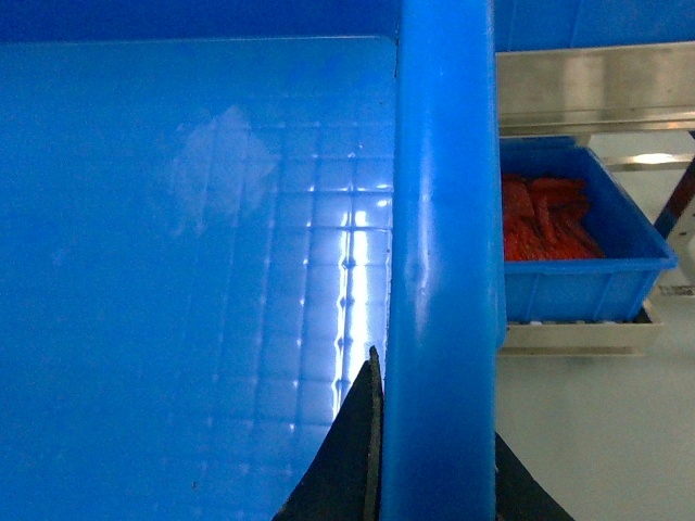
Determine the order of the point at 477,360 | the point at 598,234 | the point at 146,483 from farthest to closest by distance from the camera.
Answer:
the point at 598,234
the point at 146,483
the point at 477,360

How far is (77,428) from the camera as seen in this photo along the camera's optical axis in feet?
0.729

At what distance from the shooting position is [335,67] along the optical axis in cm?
26.2

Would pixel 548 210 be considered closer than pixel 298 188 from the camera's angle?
No

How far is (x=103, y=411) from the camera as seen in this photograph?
0.733 feet

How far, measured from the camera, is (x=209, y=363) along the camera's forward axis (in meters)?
0.226

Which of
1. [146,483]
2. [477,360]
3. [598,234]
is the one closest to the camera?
[477,360]

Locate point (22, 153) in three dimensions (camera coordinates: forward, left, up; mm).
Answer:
(274, 210, 73)

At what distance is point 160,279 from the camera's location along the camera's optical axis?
0.241 m

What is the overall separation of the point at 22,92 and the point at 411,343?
33.6 centimetres

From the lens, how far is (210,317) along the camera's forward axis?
0.765ft

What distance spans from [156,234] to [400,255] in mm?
216

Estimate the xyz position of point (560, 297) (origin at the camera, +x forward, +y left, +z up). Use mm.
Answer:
(854, -407, -57)

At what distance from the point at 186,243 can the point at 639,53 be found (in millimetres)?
504

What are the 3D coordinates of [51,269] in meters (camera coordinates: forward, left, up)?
(0.250, 0.175, 0.000)

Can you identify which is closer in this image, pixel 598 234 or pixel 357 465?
pixel 357 465

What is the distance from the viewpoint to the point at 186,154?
25.9 cm

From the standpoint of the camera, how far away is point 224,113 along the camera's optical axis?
0.863ft

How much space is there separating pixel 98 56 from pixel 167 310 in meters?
0.182

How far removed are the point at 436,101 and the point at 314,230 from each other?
0.168 m

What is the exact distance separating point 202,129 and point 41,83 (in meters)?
0.120

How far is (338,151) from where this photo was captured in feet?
0.825
